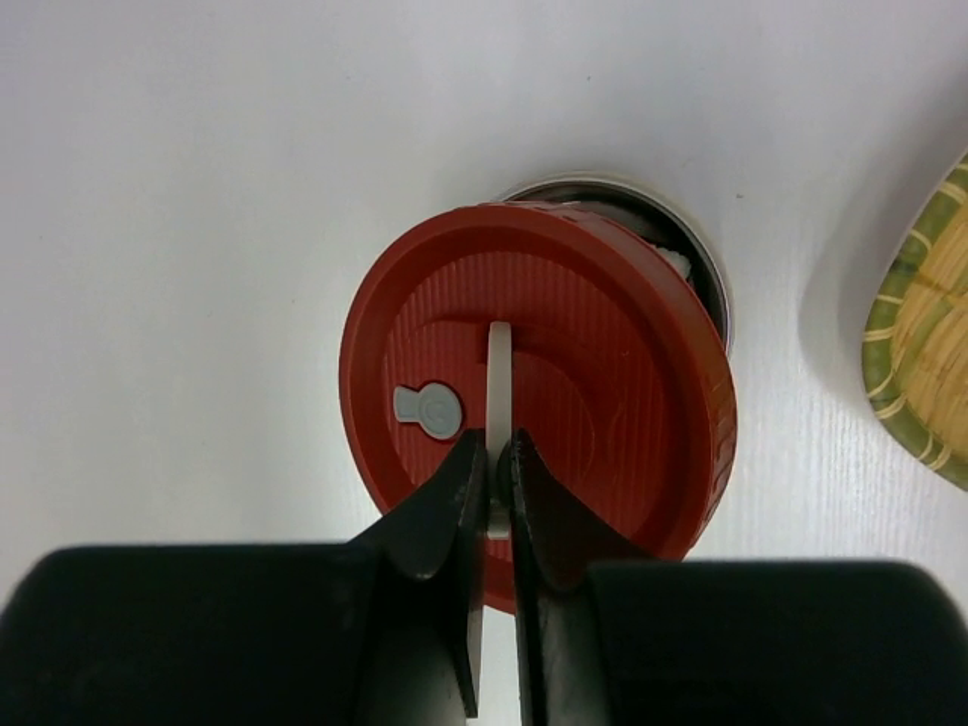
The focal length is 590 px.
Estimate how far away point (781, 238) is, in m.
0.24
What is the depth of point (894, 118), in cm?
22.5
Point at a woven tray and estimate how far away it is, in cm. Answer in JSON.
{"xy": [915, 336], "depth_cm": 22.1}
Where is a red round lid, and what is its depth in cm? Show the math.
Pixel: (623, 384)
Edge pixels: (344, 337), (734, 401)
Apparent size = √((734 − 344)² + (401 − 337)²) = 395 px
Real size ≈ 10.5 cm
Depth = focal length × real size / apparent size = 590 × 10.5 / 395 = 15.7 cm
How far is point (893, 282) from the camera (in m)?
0.21
